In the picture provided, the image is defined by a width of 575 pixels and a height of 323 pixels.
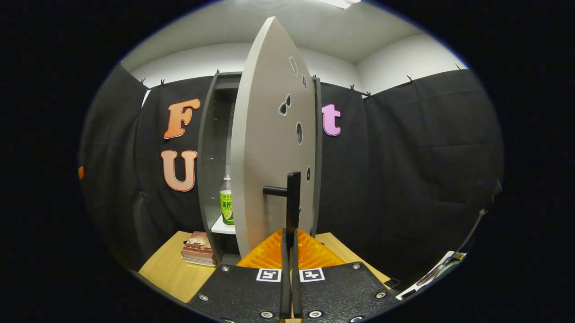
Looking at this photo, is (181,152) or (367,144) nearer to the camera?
(181,152)

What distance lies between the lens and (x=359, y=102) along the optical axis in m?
1.041

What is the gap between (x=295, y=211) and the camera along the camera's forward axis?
12.3cm

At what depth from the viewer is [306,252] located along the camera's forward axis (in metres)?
0.087

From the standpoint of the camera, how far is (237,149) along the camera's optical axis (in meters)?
0.106

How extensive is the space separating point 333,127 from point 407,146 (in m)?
0.563

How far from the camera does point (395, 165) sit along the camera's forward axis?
2.579 ft

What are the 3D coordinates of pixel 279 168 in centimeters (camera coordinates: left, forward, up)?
(1.1, 17.2, -0.5)

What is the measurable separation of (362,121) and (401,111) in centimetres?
37.0

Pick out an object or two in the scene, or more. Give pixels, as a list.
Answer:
- grey cabinet [211,148]
- white shelf [222,226]
- clear bottle [226,202]
- table [168,273]

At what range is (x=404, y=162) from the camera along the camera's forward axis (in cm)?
71.2

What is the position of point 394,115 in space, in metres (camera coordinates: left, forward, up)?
(-0.767, 0.779, 0.404)

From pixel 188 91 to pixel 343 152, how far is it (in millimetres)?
1237

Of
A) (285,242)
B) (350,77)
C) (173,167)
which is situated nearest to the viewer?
(285,242)

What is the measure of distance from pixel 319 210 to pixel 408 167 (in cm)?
70.9

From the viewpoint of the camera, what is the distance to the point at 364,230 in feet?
3.208

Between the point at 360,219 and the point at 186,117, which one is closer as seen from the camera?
the point at 186,117

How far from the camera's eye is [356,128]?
1023mm
